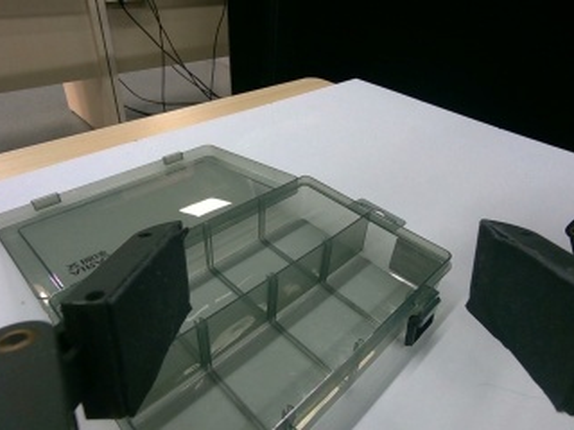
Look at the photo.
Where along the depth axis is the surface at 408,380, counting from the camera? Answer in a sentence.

The depth is 218 mm.

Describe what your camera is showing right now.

A see-through, grey-green plastic box with divided sections lies with its lid open on a white surface, with two dark gripper fingers in the foreground and some cables in the background.

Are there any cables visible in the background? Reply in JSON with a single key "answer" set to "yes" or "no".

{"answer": "yes"}

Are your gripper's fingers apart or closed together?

The gripper is open, with its fingers apart.

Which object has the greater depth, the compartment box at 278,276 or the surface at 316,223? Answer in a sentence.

The surface at 316,223 is more distant.

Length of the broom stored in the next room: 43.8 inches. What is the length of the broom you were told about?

The broom is 43.8 inches long.

